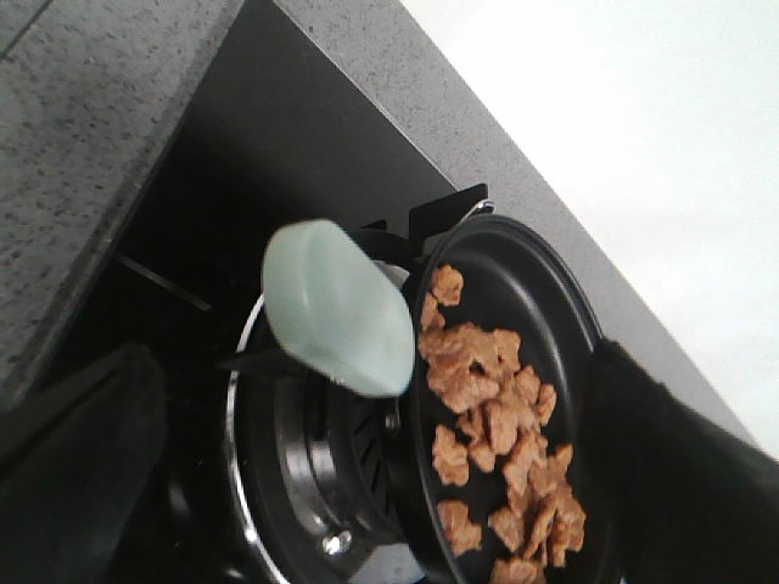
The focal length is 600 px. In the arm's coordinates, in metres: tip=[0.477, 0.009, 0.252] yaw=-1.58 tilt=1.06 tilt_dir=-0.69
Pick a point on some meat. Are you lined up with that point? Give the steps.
Meat: at (464, 534)
Going straight down, the gripper lands at: (80, 463)
Offset right in the picture ≈ 0.110 m
Offset up in the picture ≈ -0.019 m
Picture right, in the arm's axes = (cos(yaw), sin(yaw)) = (cos(-1.58), sin(-1.58)) = (-0.009, -1.000)
Picture up, in the arm's axes = (-sin(yaw), cos(yaw)) = (1.000, -0.009)
Move = offset right × picture right + offset up × picture up = 0.110 × (-0.009, -1.000) + (-0.019) × (1.000, -0.009) = (-0.020, -0.110) m
Goal = tip + move = (0.477, 0.009) + (-0.020, -0.110) = (0.457, -0.101) m
Length of the move = √((-0.020)² + (-0.110)²) = 0.112 m
Lined up (within 0.02 m)? 0.112 ≥ 0.02, so no
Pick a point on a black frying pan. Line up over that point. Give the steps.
Black frying pan: at (520, 288)
Going straight down, the gripper lands at: (80, 463)
Offset right in the picture ≈ 0.163 m
Offset up in the picture ≈ 0.092 m
Picture right, in the arm's axes = (cos(yaw), sin(yaw)) = (cos(-1.58), sin(-1.58)) = (-0.009, -1.000)
Picture up, in the arm's axes = (-sin(yaw), cos(yaw)) = (1.000, -0.009)
Move = offset right × picture right + offset up × picture up = 0.163 × (-0.009, -1.000) + 0.092 × (1.000, -0.009) = (0.091, -0.164) m
Goal = tip + move = (0.477, 0.009) + (0.091, -0.164) = (0.568, -0.155) m
Length of the move = √(0.091² + (-0.164)²) = 0.188 m
Lined up before the move (within 0.02 m)? 0.188 ≥ 0.02, so no
